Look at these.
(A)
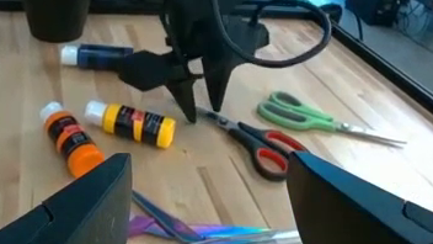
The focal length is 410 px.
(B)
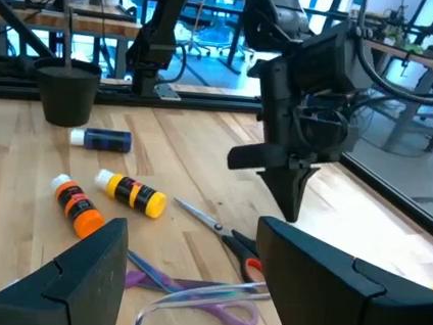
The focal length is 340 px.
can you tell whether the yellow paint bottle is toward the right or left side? left
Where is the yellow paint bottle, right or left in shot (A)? left
